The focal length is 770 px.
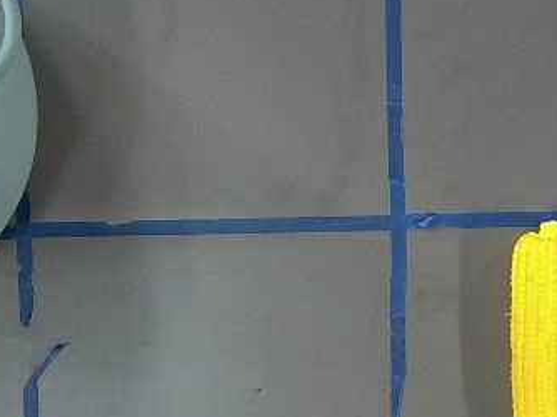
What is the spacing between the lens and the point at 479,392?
1.632ft

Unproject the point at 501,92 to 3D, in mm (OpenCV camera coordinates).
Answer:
(142, -74, 488)

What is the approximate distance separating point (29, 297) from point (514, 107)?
1.107 feet

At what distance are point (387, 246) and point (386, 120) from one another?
0.080 m

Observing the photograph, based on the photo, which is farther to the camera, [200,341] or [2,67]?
[200,341]

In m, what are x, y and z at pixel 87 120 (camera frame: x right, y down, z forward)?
(-0.122, -0.056, 0.507)

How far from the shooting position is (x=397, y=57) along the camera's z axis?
1.612ft

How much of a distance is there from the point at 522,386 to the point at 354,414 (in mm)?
111

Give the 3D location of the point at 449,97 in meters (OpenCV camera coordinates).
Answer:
(0.109, -0.071, 0.490)

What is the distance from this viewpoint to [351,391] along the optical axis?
50.3 centimetres

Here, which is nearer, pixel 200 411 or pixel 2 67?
pixel 2 67

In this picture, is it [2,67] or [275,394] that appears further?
[275,394]

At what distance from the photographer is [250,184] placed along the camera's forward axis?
1.647 feet

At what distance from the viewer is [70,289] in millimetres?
514

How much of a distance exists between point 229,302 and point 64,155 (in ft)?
0.467

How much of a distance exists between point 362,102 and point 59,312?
0.789ft

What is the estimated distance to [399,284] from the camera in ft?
1.633

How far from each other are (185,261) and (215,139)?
8.1cm

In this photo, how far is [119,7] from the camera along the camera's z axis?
0.503 m

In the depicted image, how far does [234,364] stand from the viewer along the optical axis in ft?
1.668

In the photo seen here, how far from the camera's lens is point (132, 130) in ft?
1.659
